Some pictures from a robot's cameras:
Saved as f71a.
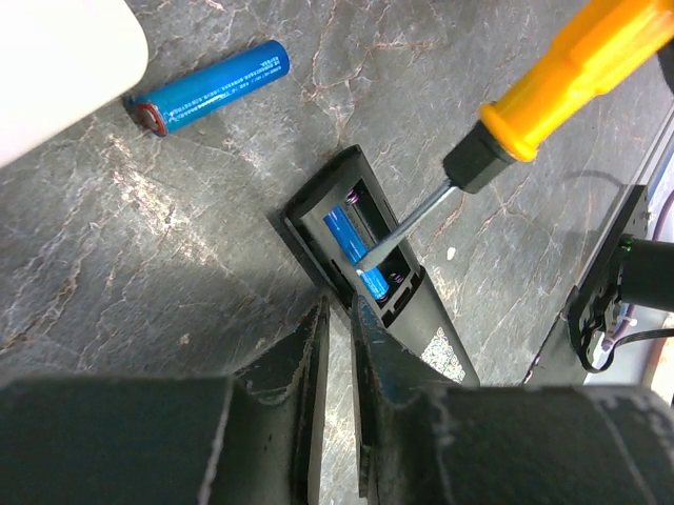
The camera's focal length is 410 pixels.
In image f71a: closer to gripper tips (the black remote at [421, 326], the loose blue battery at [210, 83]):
The black remote.
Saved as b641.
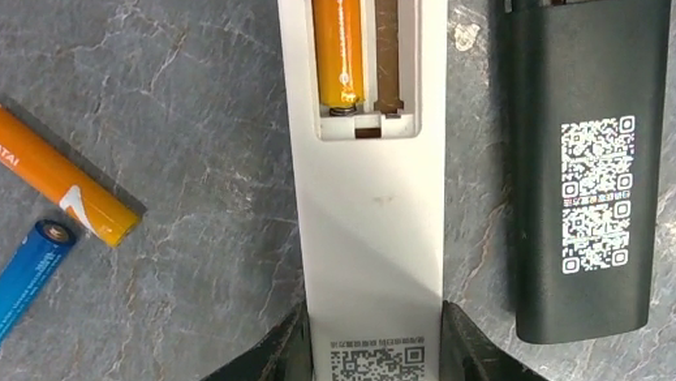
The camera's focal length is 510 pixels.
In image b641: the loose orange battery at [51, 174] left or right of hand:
Left.
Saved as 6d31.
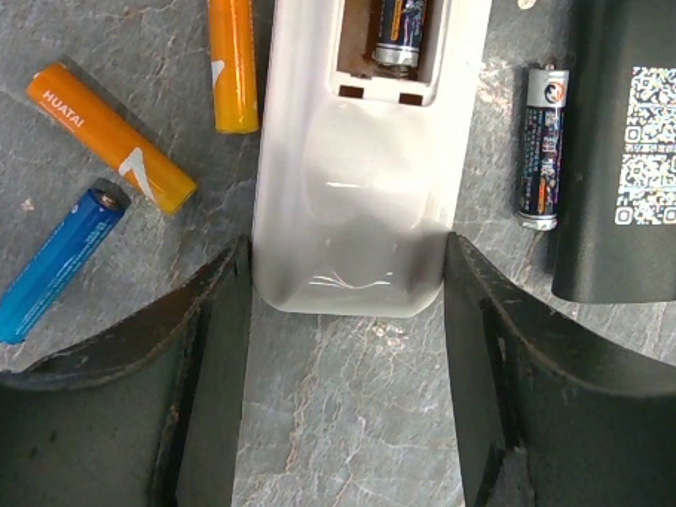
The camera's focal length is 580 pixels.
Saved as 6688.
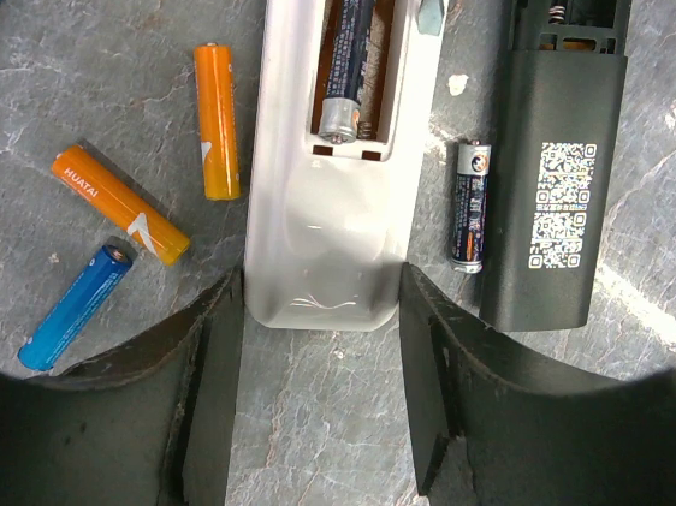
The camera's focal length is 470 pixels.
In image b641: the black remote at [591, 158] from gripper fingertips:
72 mm.
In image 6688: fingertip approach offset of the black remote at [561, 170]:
24 mm.
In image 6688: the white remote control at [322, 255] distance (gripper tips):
13 mm.
